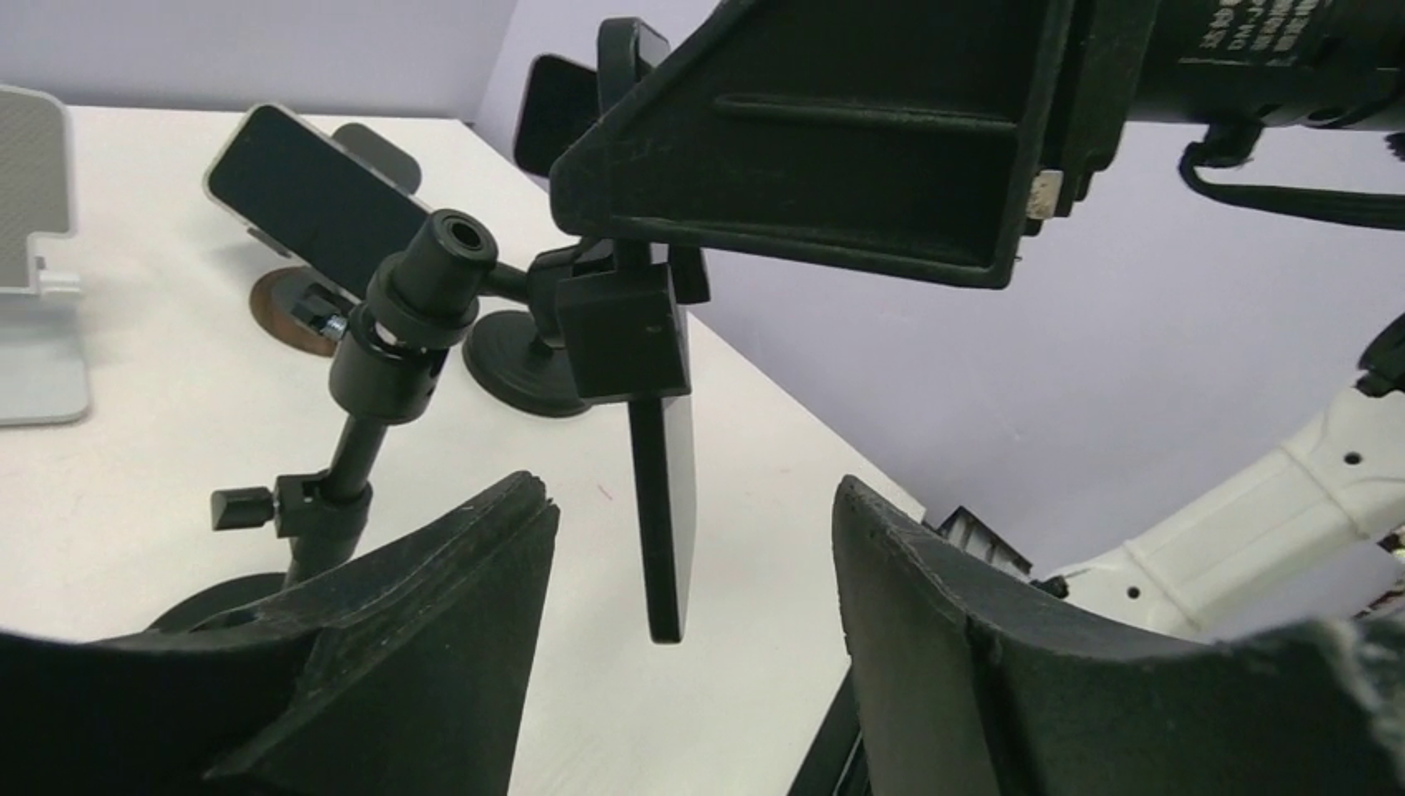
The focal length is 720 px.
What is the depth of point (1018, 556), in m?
0.748
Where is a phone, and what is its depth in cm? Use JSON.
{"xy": [300, 189], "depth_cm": 44.7}
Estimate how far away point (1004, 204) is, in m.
0.111
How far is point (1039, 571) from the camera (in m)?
0.745
